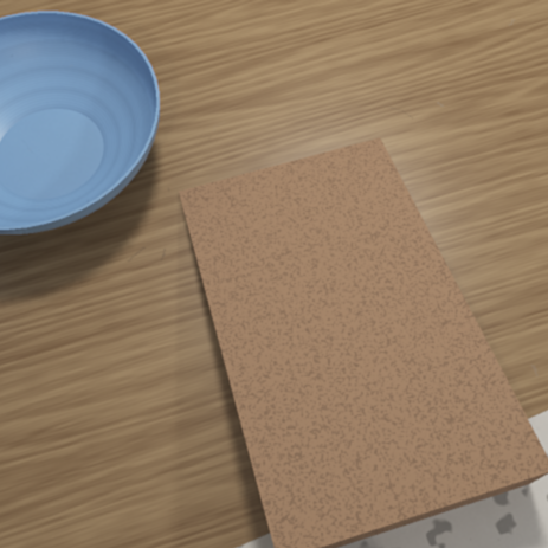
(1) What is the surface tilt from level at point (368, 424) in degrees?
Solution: 10
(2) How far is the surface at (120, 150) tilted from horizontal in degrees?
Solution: 30
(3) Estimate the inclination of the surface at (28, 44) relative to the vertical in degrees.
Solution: 40
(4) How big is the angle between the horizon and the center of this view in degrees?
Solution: 65
